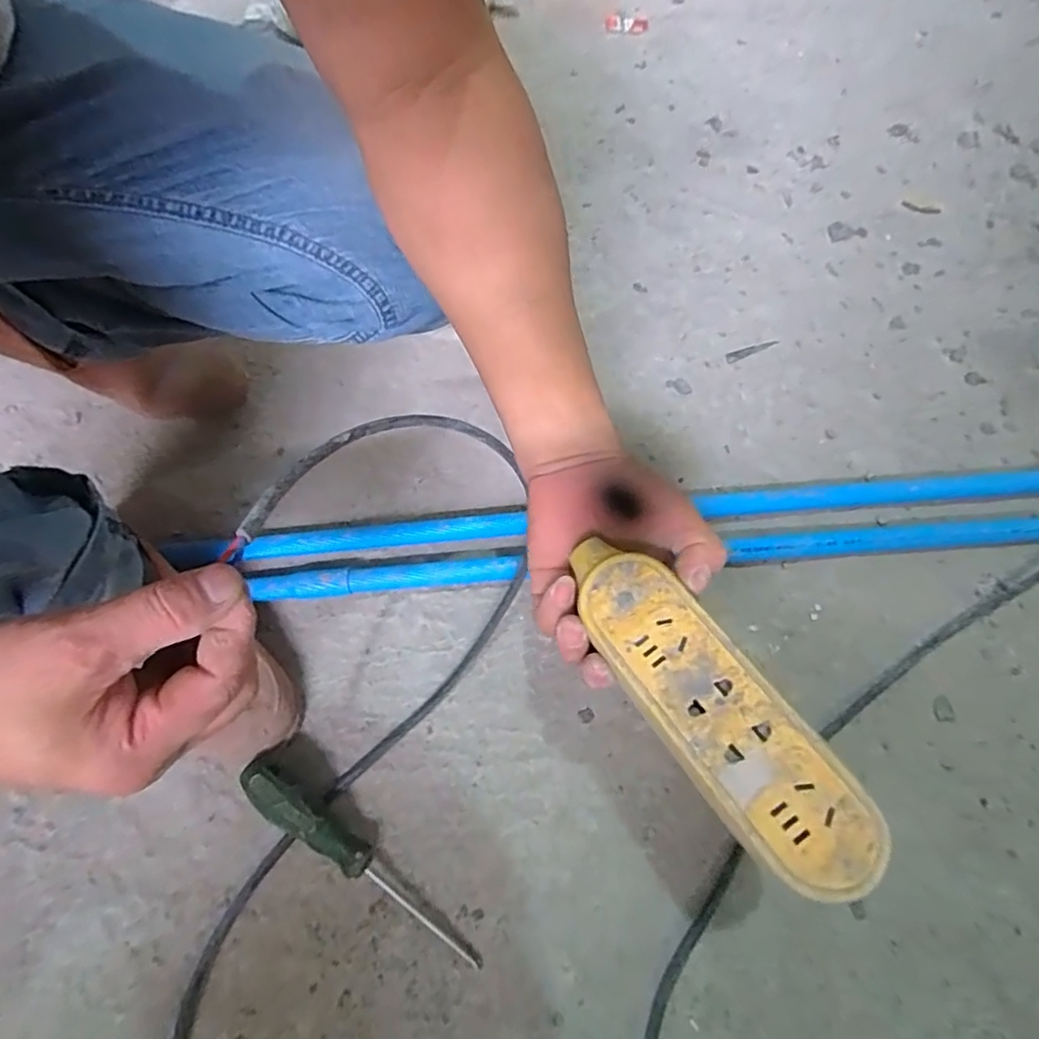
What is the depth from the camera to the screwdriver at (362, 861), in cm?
41.4
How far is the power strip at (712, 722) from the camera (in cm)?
28.8
